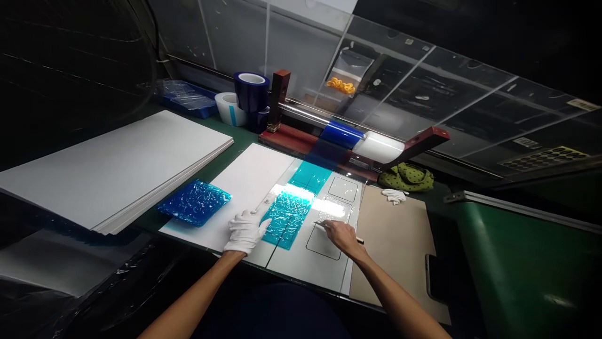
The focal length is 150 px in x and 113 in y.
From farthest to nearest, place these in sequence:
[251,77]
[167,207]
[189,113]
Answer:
[189,113] > [251,77] > [167,207]

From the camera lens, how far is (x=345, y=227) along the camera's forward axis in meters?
0.402

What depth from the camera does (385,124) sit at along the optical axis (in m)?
0.580

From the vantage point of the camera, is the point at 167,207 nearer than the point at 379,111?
Yes

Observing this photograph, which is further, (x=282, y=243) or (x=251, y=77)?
(x=251, y=77)

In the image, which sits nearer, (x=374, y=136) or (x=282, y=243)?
(x=282, y=243)

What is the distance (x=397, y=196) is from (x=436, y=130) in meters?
0.379

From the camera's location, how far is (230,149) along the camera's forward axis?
1.978 feet

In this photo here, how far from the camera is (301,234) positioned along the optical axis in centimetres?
46.7

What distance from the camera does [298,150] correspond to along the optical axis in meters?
0.619

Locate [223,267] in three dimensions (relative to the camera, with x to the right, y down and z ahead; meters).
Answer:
(-0.154, 0.264, 0.296)

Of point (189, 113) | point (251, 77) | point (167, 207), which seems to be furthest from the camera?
point (189, 113)

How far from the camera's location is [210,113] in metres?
0.681

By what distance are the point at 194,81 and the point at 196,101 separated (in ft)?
0.667

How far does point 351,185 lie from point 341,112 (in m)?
0.411

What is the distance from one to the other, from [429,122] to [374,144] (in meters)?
0.231

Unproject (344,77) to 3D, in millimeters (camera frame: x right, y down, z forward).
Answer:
(143, -381, 458)

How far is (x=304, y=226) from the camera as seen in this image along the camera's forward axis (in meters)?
0.482

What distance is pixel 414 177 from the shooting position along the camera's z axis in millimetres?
690

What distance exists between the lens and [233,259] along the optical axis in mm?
313

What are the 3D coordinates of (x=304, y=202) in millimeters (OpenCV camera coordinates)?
(23, 162, 532)

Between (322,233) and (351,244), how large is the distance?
0.146 m

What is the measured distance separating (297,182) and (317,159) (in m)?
0.148
